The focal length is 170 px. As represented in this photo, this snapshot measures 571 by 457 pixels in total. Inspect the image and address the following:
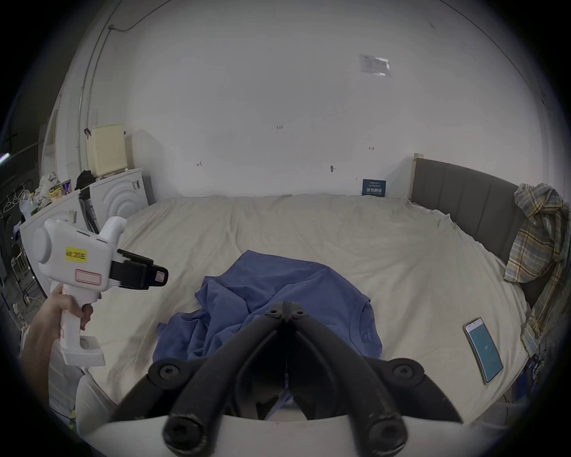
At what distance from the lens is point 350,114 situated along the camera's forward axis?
0.87m

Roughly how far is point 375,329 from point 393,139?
3.818 ft

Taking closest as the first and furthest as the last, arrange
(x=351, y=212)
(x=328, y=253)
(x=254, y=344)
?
(x=254, y=344) → (x=328, y=253) → (x=351, y=212)

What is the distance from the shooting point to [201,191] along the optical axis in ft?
4.04

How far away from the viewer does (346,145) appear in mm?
965

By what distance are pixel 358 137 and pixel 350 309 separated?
104.8cm

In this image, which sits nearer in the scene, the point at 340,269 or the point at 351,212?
the point at 340,269

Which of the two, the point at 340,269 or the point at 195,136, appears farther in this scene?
the point at 195,136

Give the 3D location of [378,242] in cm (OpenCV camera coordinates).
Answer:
(30.4, 4.4, 49.8)

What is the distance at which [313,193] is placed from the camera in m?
1.13

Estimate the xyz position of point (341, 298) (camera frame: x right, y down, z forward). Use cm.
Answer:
(11.1, 13.9, 30.6)

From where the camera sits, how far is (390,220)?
2.072ft

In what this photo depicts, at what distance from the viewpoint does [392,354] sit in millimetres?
193

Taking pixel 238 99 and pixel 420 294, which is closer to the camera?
pixel 420 294

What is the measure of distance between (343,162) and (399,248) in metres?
0.75

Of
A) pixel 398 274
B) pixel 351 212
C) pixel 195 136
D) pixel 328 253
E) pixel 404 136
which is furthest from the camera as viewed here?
pixel 195 136

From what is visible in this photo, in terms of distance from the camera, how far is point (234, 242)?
21.23 inches

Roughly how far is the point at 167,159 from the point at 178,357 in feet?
4.94

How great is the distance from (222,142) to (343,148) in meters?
0.83

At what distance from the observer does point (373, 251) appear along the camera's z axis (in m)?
0.46

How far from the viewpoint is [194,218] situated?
2.478 feet

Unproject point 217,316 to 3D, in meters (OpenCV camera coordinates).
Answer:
(-0.119, 0.154, 0.255)

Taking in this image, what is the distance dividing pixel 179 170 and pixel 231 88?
0.77 m
